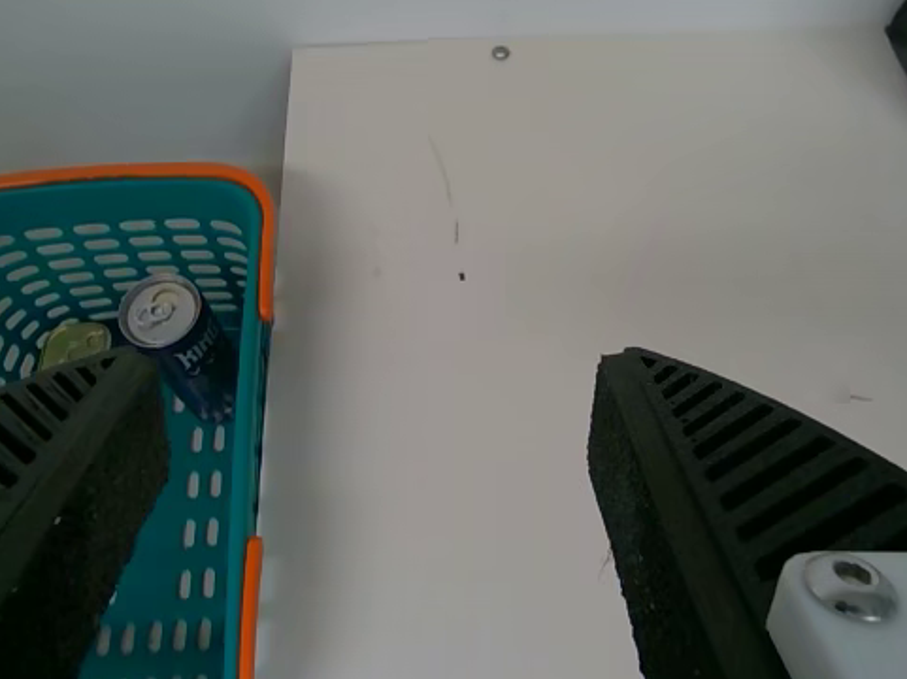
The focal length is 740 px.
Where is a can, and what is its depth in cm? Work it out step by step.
Position in the image: (78, 340)
Endpoints: (43, 349), (109, 331)
Size in the image = sqrt((109 - 43)^2 + (349 - 331)^2) = 68 px
Actual size ≈ 5.3 cm
Distance = focal length * actual size / size in the image = 740 * 5.3 / 68 = 57.7 cm
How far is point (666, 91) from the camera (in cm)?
56.7
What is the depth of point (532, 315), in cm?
48.6
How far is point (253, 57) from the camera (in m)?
0.607
